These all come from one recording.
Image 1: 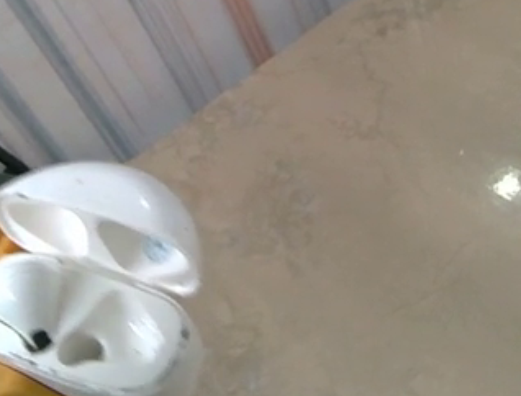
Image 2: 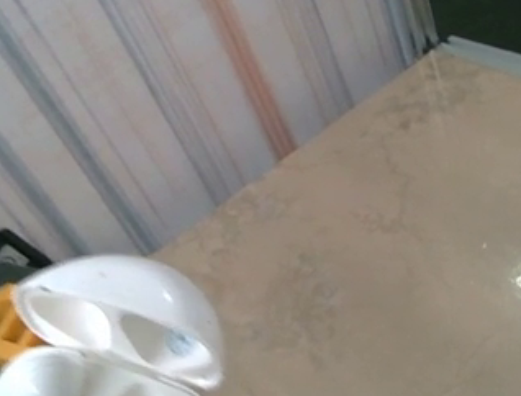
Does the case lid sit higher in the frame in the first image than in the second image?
yes
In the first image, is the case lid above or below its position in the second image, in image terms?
above
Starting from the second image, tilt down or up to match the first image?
down
